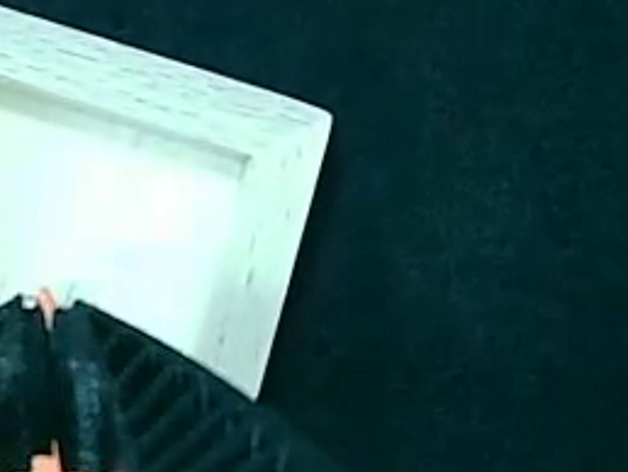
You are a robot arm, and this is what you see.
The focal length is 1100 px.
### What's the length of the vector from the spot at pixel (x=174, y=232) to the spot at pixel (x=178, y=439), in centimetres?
About 6.4 centimetres apart.

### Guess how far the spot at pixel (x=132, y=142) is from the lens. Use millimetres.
Its depth is about 170 millimetres.

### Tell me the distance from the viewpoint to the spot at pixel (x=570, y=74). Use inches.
Close to 7.5 inches.

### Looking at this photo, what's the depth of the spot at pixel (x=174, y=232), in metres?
Around 0.170 metres.

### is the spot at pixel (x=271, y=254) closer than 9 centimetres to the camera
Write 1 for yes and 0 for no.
0

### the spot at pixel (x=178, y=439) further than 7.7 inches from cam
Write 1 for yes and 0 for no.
0

